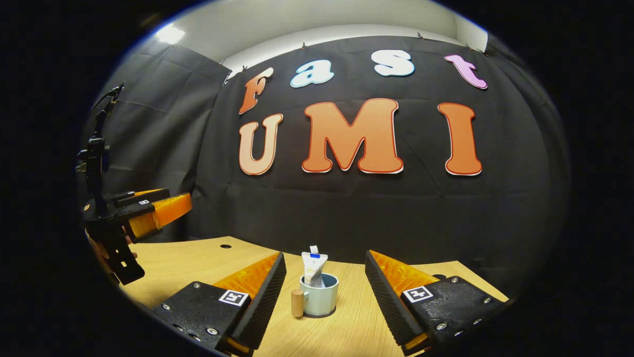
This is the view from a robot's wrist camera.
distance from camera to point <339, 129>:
23.0 inches
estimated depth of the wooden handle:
7.6 inches
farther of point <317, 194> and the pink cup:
Can't see any pink cup
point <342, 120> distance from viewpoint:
22.9 inches
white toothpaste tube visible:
Yep
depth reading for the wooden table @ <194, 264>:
14.6 inches
